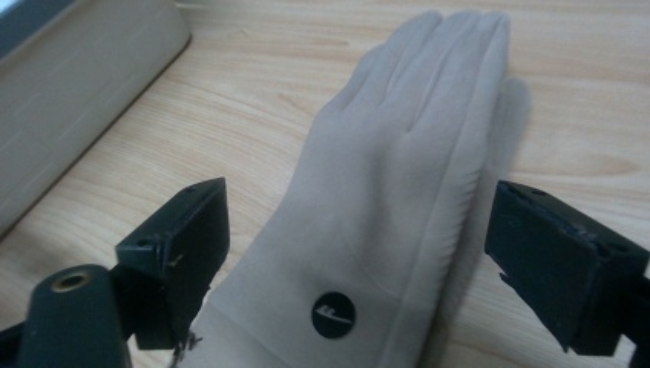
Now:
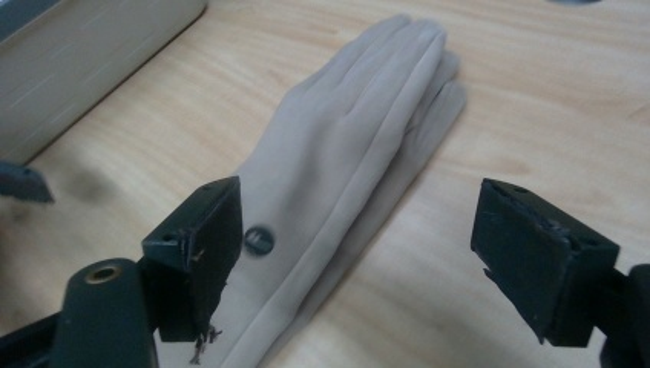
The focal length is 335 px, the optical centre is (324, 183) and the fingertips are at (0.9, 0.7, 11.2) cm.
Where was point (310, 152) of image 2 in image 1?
[372, 182]
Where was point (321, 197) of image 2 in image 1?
[397, 241]
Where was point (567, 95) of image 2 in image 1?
[644, 74]
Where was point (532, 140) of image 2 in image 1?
[623, 131]
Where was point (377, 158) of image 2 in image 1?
[461, 179]
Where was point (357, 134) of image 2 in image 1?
[430, 152]
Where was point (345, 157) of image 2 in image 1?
[420, 182]
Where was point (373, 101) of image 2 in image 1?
[442, 109]
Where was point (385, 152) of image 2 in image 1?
[469, 170]
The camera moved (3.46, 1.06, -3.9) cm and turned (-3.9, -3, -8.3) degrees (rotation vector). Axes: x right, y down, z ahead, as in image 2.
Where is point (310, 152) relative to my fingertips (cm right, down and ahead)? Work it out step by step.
Match in image 1: (372, 182)
Lens distortion: small
Corrected for the turn = (372, 182) rotated by (3.9, 3, 8.3) degrees = (391, 167)
Shift in x = 391 - 310 = 81 px
Pixels from centre = 391 - 324 = 67 px
Depth = (focal length · move right - pixels from centre · move ahead) / shift = (335 · 3.46 - 67 · (-3.9)) / 81 = (1159.1 - (-261.3)) / 81 = 1420.4 / 81 = 17.5 cm
Right of the camera = (x - centre x) · depth / focal length = (310 - 324) · 17.5 / 335 = -0.7 cm
Down from the camera = (y - centre y) · depth / focal length = (152 - 183) · 17.5 / 335 = -1.6 cm
From the fingertips = (right, down, depth) - fingertips = (-0.7, -1.6, 17.5) - (0.9, 0.7, 11.2) = (-1.6, -2.3, 6.3) cm
Is that point where the fingertips would close? no
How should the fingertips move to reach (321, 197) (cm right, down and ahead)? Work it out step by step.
Match in image 1: (397, 241)
Lens distortion: small
Corrected for the turn = (397, 241) rotated by (3.9, 3, 8.3) degrees = (407, 230)
Shift in x = 407 - 321 = 86 px
Pixels from centre = 407 - 324 = 83 px
Depth = (focal length · move right - pixels from centre · move ahead) / shift = (335 · 3.46 - 83 · (-3.9)) / 86 = (1159.1 - (-323.7)) / 86 = 1482.8 / 86 = 17.2 cm
Right of the camera = (x - centre x) · depth / focal length = (321 - 324) · 17.2 / 335 = -0.2 cm
Down from the camera = (y - centre y) · depth / focal length = (197 - 183) · 17.2 / 335 = 0.7 cm
From the fingertips = (right, down, depth) - fingertips = (-0.2, 0.7, 17.2) - (0.9, 0.7, 11.2) = (-1.1, 0.0, 6.0) cm
Is that point where the fingertips would close? no
